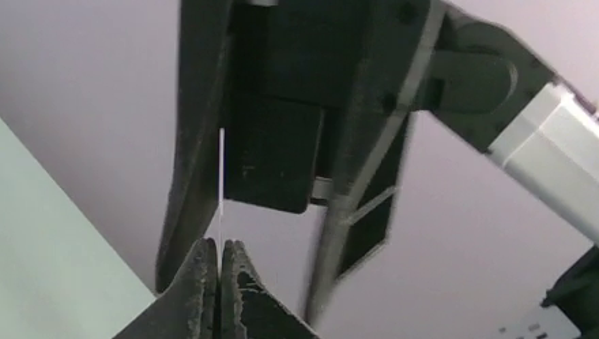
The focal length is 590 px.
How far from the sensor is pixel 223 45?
8.41 inches

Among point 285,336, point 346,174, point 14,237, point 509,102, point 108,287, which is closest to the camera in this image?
point 285,336

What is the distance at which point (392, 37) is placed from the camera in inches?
8.30

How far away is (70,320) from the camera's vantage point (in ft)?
1.615

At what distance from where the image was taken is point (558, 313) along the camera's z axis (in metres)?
0.471

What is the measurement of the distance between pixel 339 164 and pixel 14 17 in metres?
0.609

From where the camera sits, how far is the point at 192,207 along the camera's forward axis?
0.197 meters

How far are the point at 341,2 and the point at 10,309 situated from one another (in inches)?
14.42

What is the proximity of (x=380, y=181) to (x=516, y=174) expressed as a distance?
5.95 inches

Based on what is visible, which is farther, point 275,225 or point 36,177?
point 275,225

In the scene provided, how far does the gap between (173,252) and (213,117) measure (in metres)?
0.051

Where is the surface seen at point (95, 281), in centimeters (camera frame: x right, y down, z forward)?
(-20.7, 11.3, 57.1)

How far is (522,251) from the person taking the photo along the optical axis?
760mm

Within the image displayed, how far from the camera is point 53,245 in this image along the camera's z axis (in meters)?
0.545

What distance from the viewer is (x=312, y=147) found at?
24.7cm

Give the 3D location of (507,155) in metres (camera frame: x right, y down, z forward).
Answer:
(0.115, -0.007, 0.346)

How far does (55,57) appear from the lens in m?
0.679

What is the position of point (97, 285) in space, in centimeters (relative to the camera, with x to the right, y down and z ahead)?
(-20.5, 11.7, 56.9)

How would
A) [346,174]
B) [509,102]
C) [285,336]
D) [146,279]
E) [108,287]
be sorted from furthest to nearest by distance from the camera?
[146,279] > [108,287] > [509,102] > [346,174] > [285,336]

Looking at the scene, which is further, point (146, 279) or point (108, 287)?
point (146, 279)

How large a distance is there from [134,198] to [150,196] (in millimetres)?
21

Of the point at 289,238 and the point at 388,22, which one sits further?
the point at 289,238

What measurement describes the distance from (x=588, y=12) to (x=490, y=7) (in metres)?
0.097
